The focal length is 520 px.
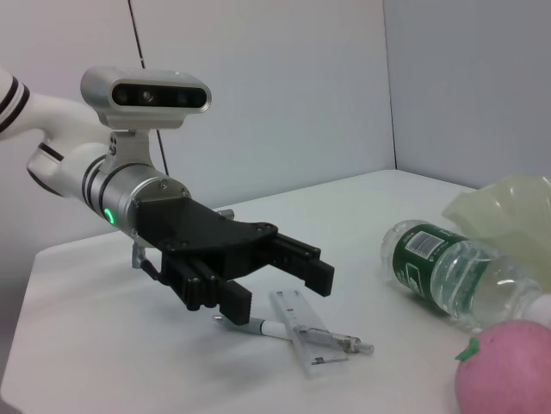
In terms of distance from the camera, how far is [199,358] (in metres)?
0.414

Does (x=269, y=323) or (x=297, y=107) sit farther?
(x=297, y=107)

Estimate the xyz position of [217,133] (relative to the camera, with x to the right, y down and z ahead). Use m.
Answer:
(-0.102, -0.120, 0.834)

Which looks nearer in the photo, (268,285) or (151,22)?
(268,285)

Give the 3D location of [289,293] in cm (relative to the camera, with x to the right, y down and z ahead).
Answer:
(0.8, 8.3, 50.3)

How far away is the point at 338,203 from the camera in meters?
0.792

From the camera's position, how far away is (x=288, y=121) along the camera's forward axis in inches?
34.18

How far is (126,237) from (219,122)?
230 millimetres

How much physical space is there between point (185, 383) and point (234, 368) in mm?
37

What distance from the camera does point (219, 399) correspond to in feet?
1.177

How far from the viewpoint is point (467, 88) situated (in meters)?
0.726

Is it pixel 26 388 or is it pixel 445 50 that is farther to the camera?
pixel 445 50

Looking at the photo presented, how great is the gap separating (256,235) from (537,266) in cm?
23.6

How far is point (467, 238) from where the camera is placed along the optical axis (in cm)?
41.6

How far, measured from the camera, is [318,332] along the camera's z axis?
40.8 cm

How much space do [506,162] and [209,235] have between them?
50.4 cm

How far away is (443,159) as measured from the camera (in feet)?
2.688

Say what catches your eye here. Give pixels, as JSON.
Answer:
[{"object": "clear ruler", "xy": [301, 331]}]
